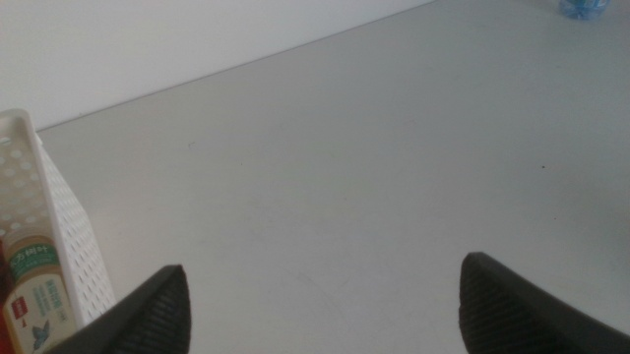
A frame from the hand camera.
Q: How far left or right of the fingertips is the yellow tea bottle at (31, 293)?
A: left 0.24 metres
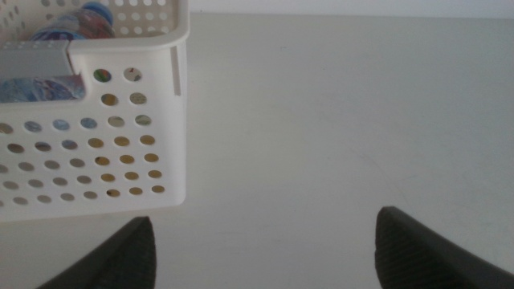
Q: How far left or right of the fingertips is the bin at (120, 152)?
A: left 0.09 metres
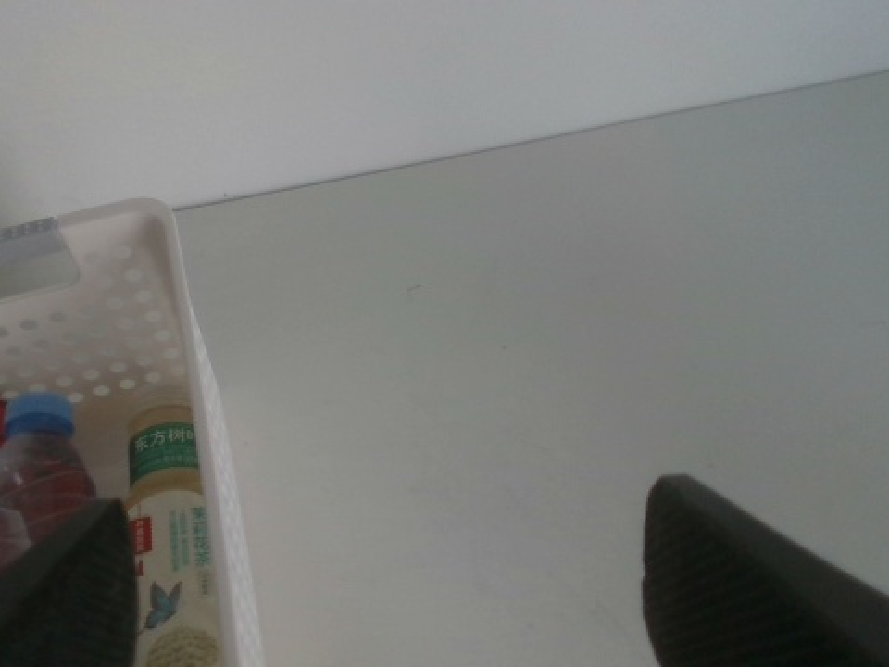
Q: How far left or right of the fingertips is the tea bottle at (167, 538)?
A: left 0.10 metres
